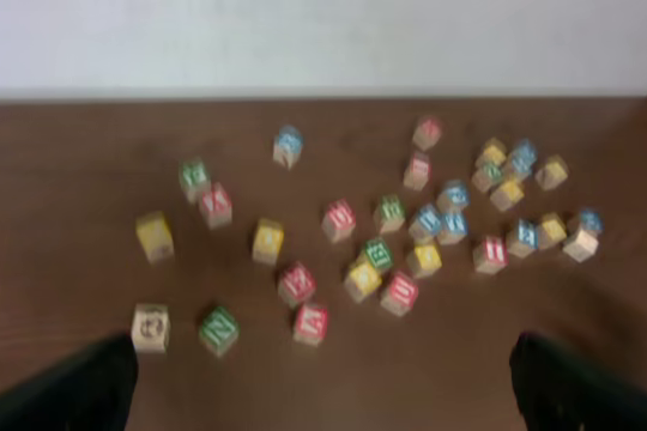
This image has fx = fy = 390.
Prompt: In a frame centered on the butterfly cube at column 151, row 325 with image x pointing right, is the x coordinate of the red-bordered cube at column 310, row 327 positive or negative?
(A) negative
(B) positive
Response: B

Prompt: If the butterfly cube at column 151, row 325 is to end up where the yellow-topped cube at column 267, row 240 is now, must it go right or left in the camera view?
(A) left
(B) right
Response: B

